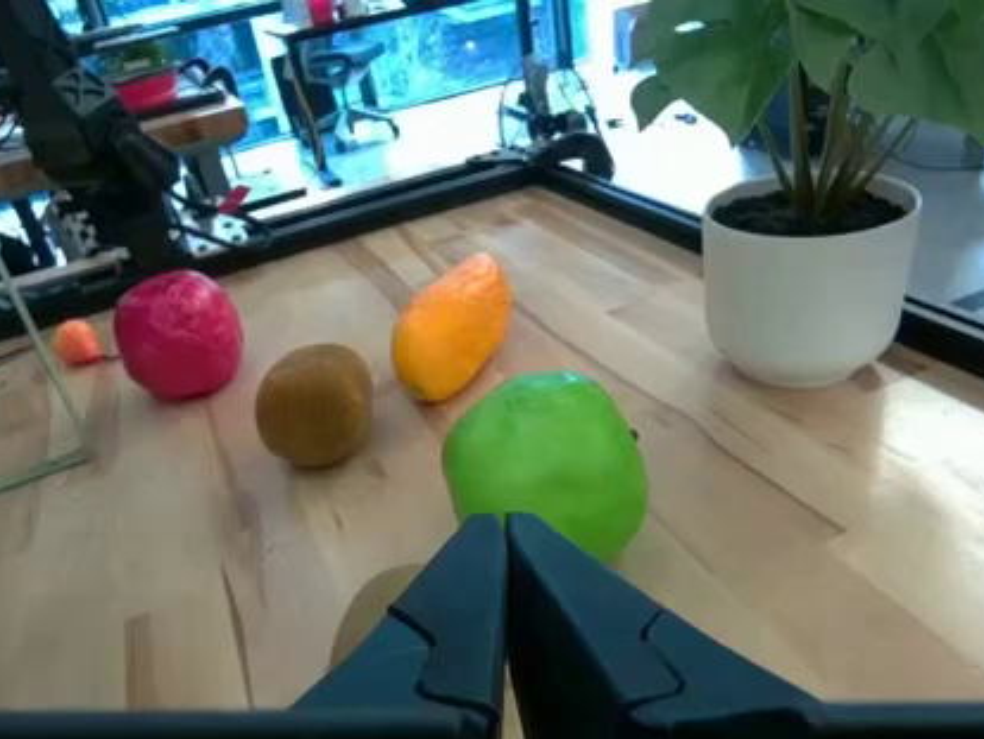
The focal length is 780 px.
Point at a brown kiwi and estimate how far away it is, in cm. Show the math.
Position in the image: (317, 381)
Endpoints: (313, 345), (313, 466)
Apparent size = 466 - 345 = 121 px
Real size ≈ 6.1 cm
Distance = focal length * real size / apparent size = 780 * 6.1 / 121 = 39.3 cm
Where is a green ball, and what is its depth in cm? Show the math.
Position in the image: (538, 452)
Endpoints: (454, 428), (644, 481)
Apparent size = sqrt((644 - 454)^2 + (481 - 428)^2) = 197 px
Real size ≈ 7.1 cm
Distance = focal length * real size / apparent size = 780 * 7.1 / 197 = 28.1 cm
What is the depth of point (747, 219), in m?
0.376
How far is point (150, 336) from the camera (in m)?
0.461
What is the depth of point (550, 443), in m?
0.267
